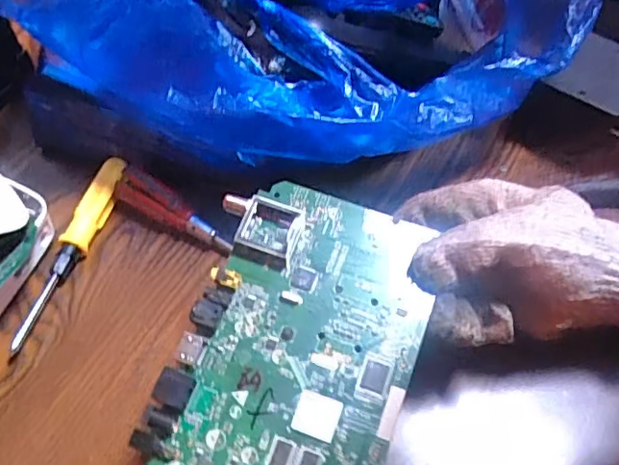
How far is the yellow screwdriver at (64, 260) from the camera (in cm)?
38.1
